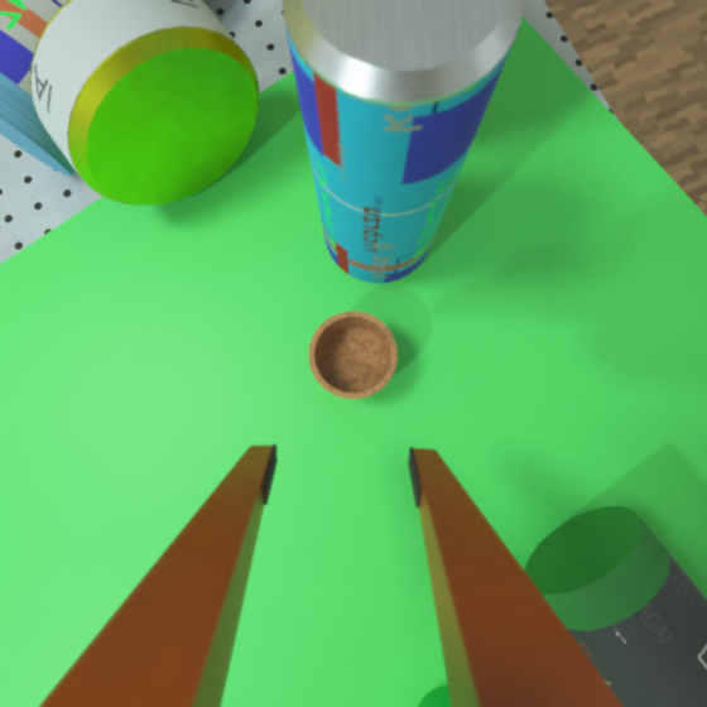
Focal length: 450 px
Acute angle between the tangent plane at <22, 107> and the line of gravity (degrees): 43
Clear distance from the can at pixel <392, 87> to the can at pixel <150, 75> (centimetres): 4.6
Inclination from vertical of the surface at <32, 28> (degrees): 68
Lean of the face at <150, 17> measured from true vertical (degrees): 70
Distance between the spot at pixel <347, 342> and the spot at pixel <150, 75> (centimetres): 12.8
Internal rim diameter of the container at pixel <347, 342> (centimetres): 3.3
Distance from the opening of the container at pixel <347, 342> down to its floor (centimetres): 1.8
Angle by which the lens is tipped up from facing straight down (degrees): 9
